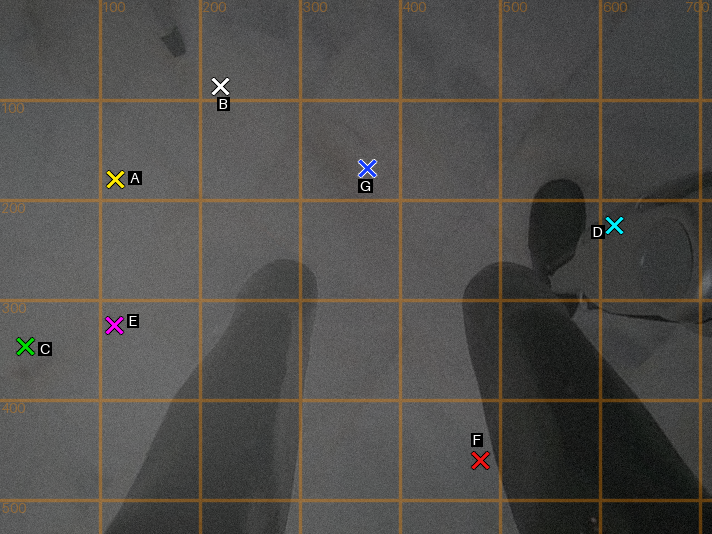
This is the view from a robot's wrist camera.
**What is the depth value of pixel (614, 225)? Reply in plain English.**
The camera is 331mm from pixel (614, 225).

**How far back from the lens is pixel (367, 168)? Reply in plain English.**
631mm from the camera.

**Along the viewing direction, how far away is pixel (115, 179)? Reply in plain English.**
The depth is 704mm.

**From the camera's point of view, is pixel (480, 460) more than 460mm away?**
yep

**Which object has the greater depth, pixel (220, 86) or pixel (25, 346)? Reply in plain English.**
Pixel (25, 346) is further.

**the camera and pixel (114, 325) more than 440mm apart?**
yep

